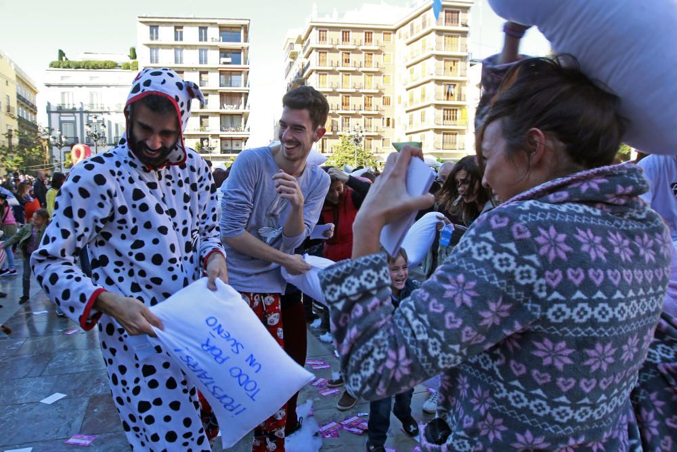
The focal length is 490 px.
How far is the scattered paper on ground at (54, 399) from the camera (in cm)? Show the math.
Edge pixels: (40, 401), (66, 394)
Physical span ≈ 23.1 cm
Span in pixels = sqrt((66 - 40)^2 + (401 - 394)^2) = 27 px
Depth = focal length * physical span / span in pixels = 490 * 23.1 / 27 = 419.2 cm
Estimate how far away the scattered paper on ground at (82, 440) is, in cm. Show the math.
Edge pixels: (65, 442), (95, 438)
Physical span ≈ 20.8 cm
Span in pixels = sqrt((95 - 65)^2 + (442 - 438)^2) = 30 px
Depth = focal length * physical span / span in pixels = 490 * 20.8 / 30 = 339.7 cm
